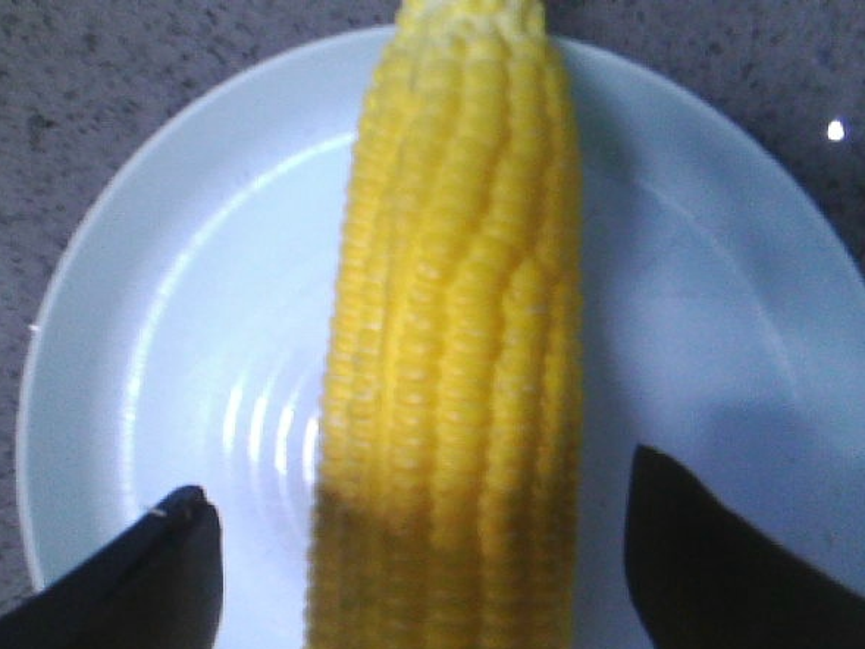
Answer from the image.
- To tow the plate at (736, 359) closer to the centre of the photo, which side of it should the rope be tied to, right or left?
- Left
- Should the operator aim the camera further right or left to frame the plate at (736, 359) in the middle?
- Right
